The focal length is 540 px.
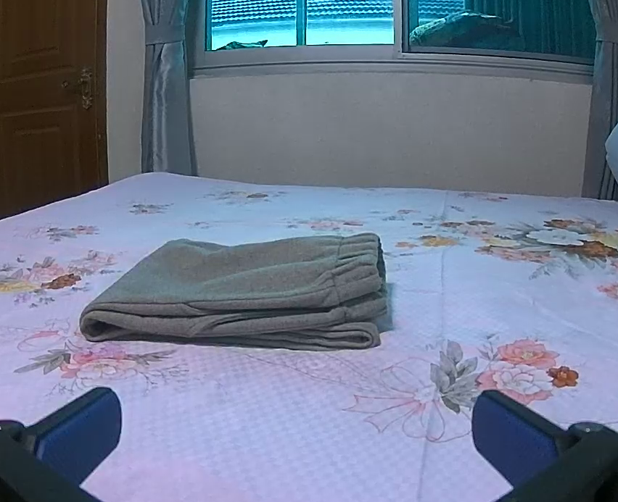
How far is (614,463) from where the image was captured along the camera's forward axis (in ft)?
0.24

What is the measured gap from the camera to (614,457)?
7.5 cm

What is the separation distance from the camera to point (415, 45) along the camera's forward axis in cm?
196.0

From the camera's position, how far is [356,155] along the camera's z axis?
2.00 m

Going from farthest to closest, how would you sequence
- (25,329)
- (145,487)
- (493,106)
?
1. (493,106)
2. (25,329)
3. (145,487)

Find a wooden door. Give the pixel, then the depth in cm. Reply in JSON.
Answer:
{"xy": [46, 58], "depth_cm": 217.7}

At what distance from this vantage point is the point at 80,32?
83.06 inches

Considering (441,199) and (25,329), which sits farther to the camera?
(441,199)

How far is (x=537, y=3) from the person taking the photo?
1.80 meters

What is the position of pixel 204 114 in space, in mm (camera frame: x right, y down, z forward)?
(-419, -549, 2101)

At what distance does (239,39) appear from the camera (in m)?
2.12

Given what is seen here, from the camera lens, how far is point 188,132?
2086 mm

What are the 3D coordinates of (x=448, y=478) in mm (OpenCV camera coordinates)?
(89, 143, 313)

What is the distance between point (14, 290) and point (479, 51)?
1805mm

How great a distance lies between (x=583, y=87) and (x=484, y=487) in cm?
189.4

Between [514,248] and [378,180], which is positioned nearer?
[514,248]

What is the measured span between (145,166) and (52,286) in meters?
1.46

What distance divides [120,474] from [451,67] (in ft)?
6.19
